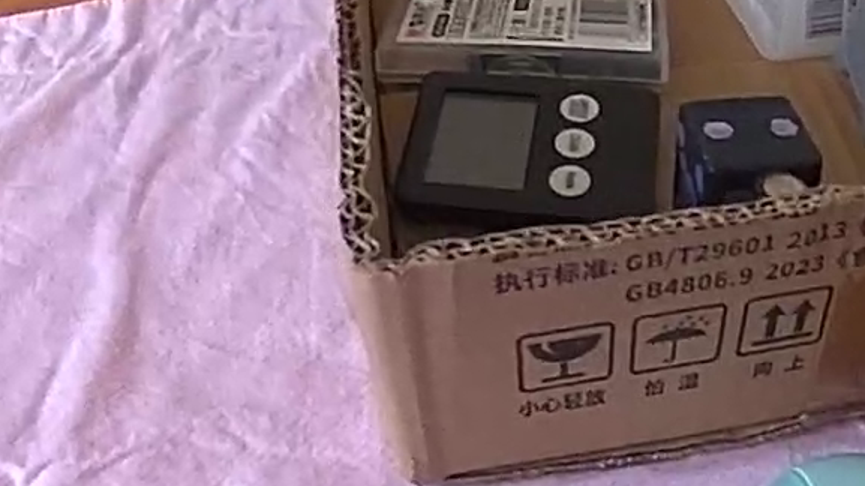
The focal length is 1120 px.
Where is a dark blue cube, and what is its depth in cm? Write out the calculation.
Position in the image: (742, 147)
Opposite edges: (676, 155), (815, 144)
Size in the image = sqrt((815 - 676)**2 + (155 - 144)**2) = 139 px
Actual size ~ 3.2 cm
Depth = focal length * actual size / size in the image = 1120 * 3.2 / 139 = 25.8 cm
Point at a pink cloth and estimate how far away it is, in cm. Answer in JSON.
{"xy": [74, 381], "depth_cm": 28.1}
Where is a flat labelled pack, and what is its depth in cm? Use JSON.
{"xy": [525, 23], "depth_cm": 33.2}
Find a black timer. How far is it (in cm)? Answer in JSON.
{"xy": [508, 147], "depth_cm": 29.9}
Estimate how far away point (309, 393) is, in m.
0.278
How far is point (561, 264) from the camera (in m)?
0.208
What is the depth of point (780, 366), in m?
0.247
